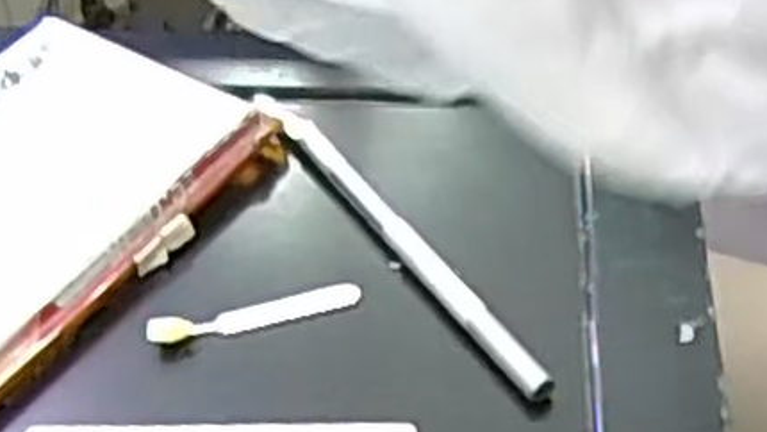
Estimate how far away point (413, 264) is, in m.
0.353
